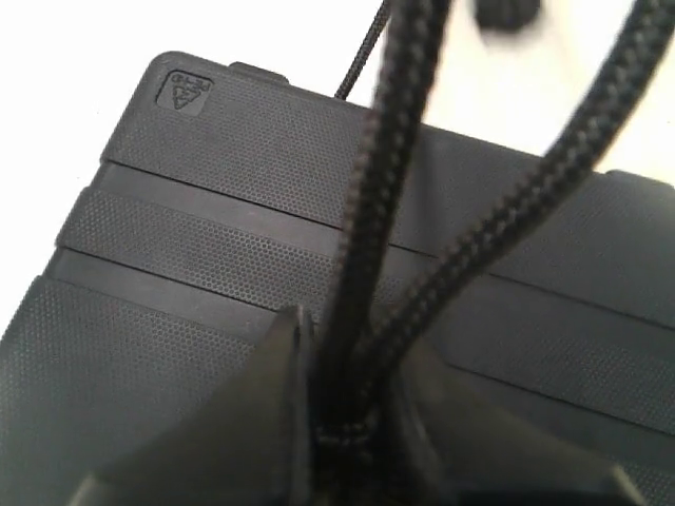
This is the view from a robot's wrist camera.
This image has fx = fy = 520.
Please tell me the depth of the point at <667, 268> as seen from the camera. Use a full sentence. The point at <667, 268> is at a depth of 20.6 cm.
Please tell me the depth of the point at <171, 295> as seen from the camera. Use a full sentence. The point at <171, 295> is at a depth of 19.4 cm.
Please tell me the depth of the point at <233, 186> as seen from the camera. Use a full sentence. The point at <233, 186> is at a depth of 21.0 cm.
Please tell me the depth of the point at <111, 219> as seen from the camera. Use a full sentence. The point at <111, 219> is at a depth of 20.4 cm.
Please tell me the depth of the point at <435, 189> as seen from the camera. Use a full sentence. The point at <435, 189> is at a depth of 21.5 cm.
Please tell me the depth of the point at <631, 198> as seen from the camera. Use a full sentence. The point at <631, 198> is at a depth of 21.6 cm.
